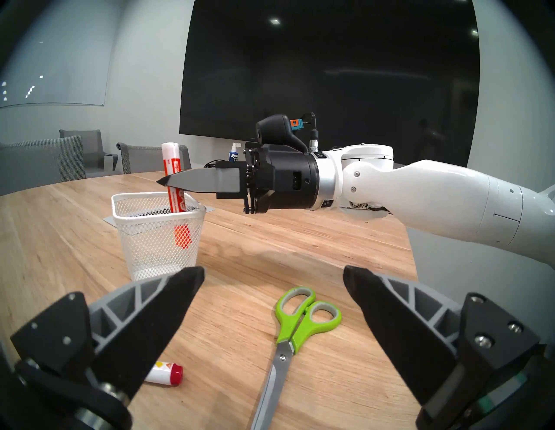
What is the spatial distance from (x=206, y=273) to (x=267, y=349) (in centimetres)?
14.9

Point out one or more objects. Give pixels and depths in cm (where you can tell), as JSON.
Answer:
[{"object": "scissors", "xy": [292, 333], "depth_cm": 21.5}, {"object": "white mesh pen holder", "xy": [159, 238]}, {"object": "red-and-white Expo marker", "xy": [172, 168], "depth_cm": 22.4}, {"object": "wooden table", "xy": [299, 239], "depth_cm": 47.2}]

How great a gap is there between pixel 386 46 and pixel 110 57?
263.9cm

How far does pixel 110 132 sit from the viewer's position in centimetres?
195.5

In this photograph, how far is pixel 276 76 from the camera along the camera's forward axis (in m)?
1.046

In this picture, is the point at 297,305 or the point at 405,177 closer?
the point at 405,177

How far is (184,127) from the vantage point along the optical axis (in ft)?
4.480

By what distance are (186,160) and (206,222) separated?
95.9 centimetres

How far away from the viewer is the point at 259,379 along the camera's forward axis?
0.551ft

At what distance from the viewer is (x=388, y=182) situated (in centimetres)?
24.1

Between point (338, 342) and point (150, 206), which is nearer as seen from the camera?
point (338, 342)

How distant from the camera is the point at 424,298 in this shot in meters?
0.071

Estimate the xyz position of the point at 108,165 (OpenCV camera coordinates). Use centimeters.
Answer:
(-174.2, -49.7, 197.0)

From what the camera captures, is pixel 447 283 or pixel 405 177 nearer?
pixel 405 177

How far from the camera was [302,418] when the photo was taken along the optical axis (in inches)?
5.42

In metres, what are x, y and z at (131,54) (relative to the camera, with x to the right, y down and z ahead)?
(-1.361, -1.497, 1.619)

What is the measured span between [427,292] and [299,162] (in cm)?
19.2

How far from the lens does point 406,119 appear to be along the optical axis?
84.5 centimetres
